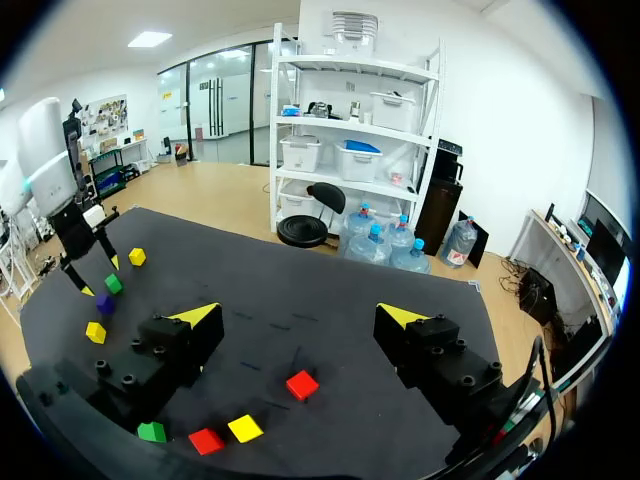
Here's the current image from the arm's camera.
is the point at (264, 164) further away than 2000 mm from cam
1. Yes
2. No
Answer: 1.
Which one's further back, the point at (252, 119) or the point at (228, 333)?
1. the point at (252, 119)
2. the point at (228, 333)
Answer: 1.
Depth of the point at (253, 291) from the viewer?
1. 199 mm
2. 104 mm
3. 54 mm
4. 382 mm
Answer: 4.
